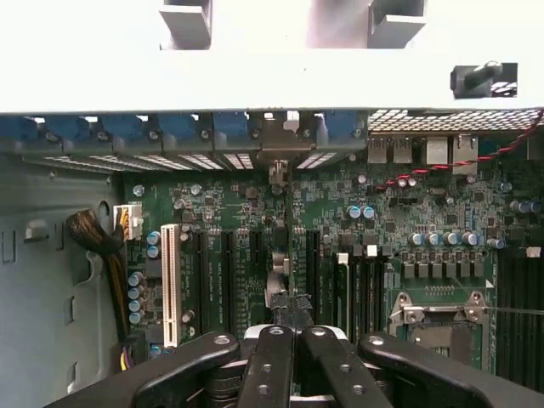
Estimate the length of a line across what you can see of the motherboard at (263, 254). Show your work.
Real size ≈ 27.5 cm
Opposite edges: (126, 250), (497, 263)
Apparent size = sqrt((497 - 126)^2 + (263 - 250)^2) = 371 px
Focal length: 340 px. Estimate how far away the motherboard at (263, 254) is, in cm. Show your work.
Distance from the camera = focal length * real size / apparent size = 340 * 27.5 / 371 = 25.2 cm
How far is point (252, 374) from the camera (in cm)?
8.2
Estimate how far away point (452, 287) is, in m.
0.248
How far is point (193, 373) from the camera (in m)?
0.090
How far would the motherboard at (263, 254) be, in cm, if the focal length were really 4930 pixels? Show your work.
Distance from the camera = focal length * real size / apparent size = 4930 * 27.5 / 371 = 365.4 cm
